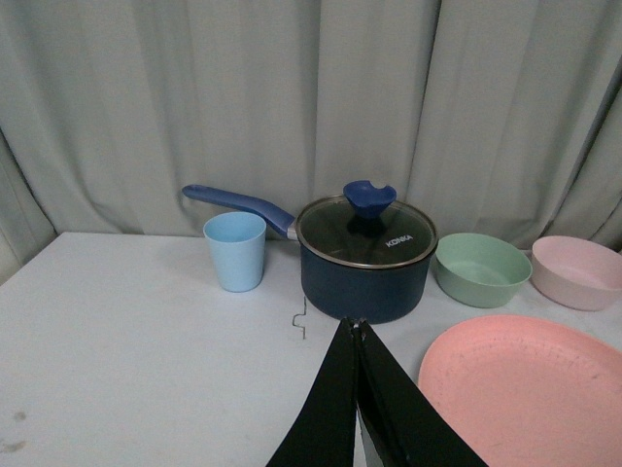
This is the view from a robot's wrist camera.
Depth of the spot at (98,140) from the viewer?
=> In camera coordinates, the spot at (98,140) has a depth of 51.0 cm.
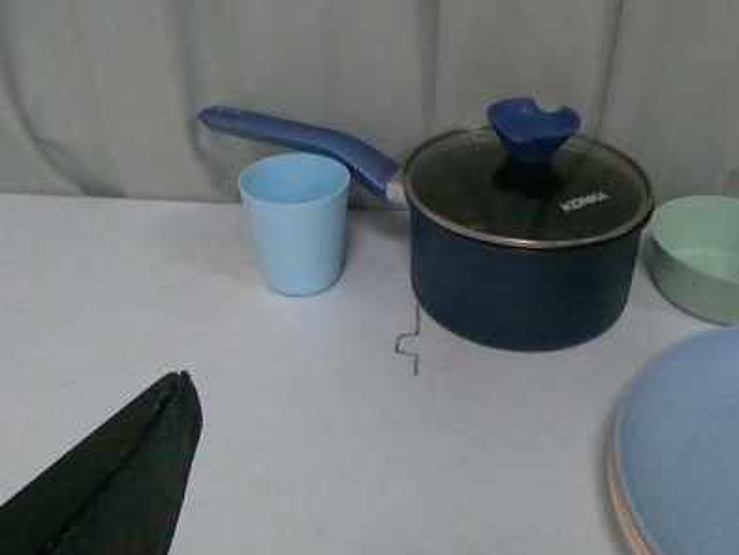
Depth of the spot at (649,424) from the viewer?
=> In camera coordinates, the spot at (649,424) has a depth of 41.3 cm.
